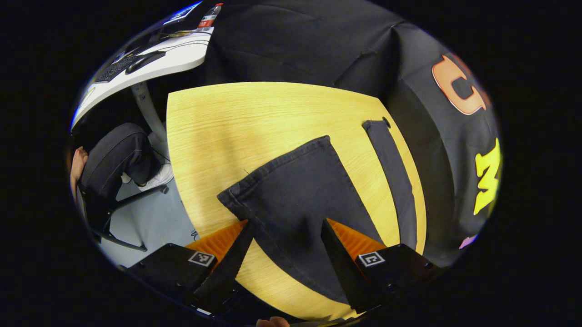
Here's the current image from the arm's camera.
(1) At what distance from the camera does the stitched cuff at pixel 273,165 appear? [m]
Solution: Approx. 0.173 m
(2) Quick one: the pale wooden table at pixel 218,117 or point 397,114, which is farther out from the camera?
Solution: Point 397,114
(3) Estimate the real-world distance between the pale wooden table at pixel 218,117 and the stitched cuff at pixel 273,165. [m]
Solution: Approx. 0.104 m
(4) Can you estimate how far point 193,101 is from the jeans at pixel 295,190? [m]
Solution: Approx. 0.205 m
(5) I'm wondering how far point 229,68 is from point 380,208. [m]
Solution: Approx. 0.742 m
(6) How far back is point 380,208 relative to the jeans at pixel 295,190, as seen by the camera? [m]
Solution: Approx. 0.073 m
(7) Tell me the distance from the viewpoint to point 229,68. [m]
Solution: Approx. 0.439 m
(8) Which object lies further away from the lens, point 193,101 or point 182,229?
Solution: Point 182,229
